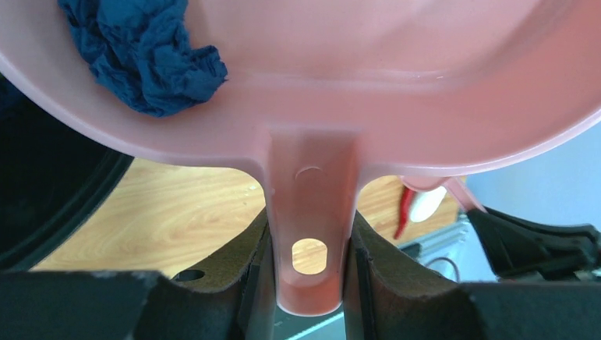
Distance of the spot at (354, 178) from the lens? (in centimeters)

9.0

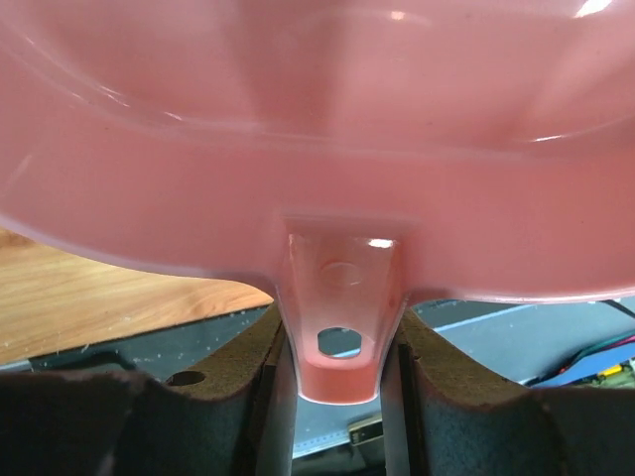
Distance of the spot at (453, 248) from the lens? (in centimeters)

8.5

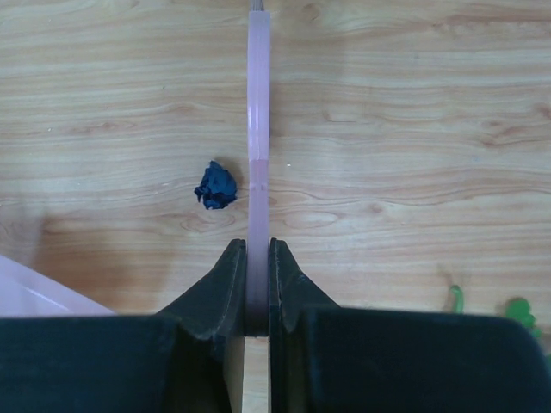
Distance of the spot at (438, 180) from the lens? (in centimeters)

29.7

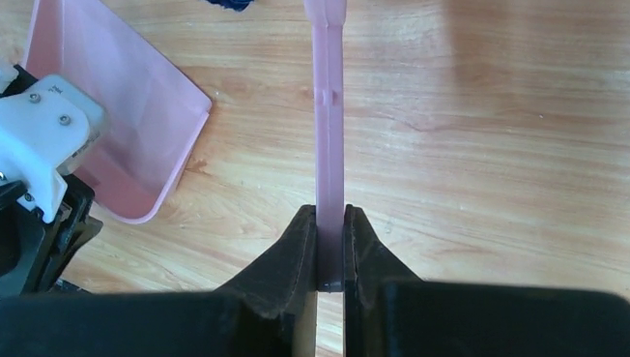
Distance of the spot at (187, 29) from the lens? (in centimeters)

23.4

